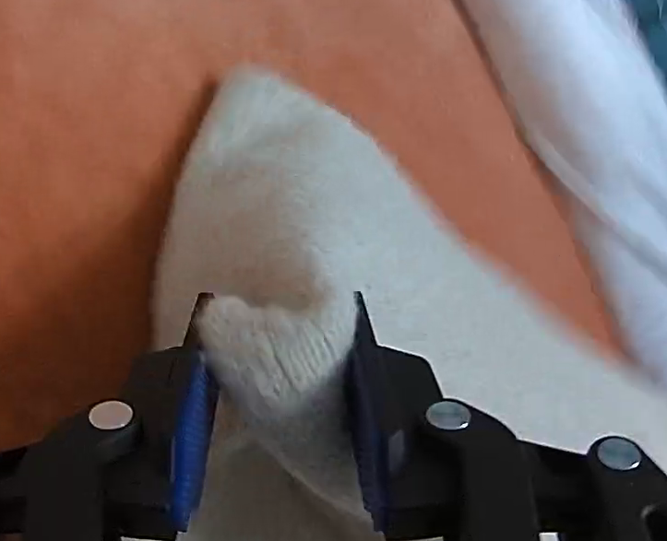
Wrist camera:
Q1. Could you estimate how far pixel x=11, y=325 is from the camera in inches?
A1. 5.5 inches

Q2. Pixel x=301, y=19 to pixel x=11, y=325, how far in inches?
A2. 9.6 inches

Q3. which one is more distant pixel x=327, y=57 or pixel x=649, y=3
A3. Pixel x=649, y=3

Q4. Say which is more distant from the camera: pixel x=454, y=76 or pixel x=649, y=235.
A4. Pixel x=649, y=235

Q5. How far is pixel x=496, y=1 from me, looking through this camera in inches?
A5. 25.1 inches

